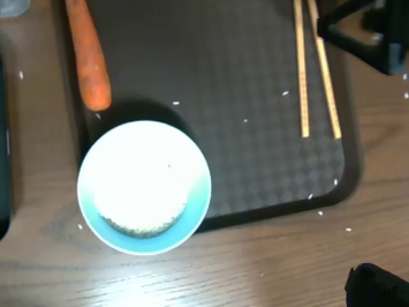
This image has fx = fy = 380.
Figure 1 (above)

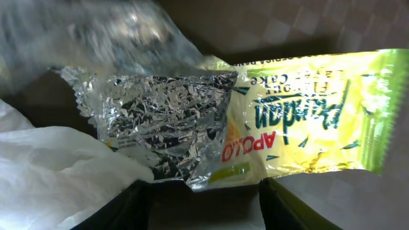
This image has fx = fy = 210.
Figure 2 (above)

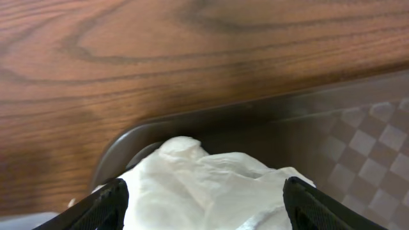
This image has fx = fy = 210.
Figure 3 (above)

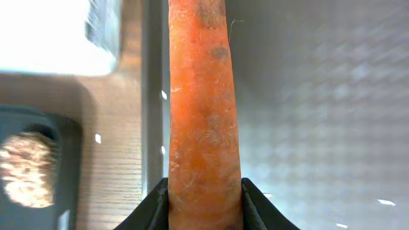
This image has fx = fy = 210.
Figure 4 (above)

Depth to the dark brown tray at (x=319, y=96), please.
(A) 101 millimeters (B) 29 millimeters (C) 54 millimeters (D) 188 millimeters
D
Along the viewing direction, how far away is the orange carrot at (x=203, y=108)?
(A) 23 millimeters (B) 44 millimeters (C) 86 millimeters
C
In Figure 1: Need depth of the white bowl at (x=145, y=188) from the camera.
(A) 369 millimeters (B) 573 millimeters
A
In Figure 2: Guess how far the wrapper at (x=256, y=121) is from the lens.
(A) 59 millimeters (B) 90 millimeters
B
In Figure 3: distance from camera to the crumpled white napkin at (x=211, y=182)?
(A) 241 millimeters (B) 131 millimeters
B
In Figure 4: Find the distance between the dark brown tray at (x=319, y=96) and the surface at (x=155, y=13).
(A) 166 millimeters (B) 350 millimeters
A
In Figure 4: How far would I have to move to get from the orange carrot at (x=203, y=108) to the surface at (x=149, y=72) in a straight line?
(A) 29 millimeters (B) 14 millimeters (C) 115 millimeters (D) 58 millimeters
C
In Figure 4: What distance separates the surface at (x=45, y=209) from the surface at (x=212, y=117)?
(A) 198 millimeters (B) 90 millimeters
A
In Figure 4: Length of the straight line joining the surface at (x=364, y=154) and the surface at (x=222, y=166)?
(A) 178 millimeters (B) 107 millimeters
A
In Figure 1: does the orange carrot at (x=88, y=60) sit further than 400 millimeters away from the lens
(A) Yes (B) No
B
